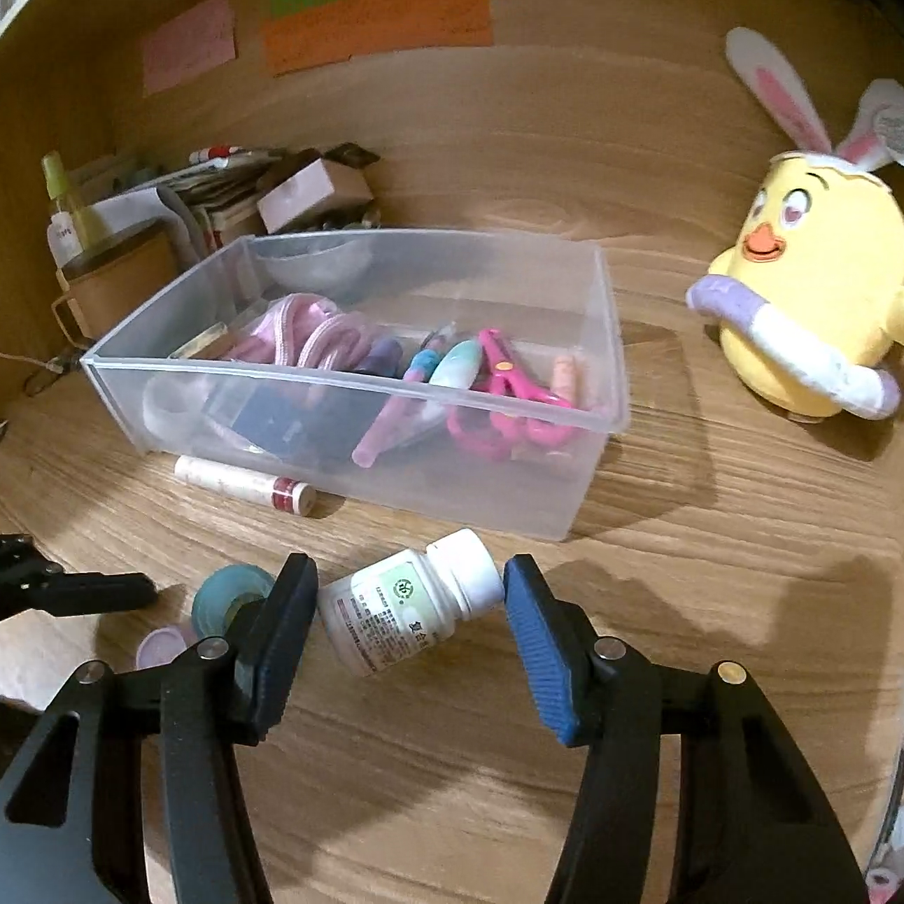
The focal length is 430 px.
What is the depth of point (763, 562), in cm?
14.6
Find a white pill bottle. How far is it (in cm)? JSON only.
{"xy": [406, 602], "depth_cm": 10.9}
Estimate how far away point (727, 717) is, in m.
0.050
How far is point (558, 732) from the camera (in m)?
0.064
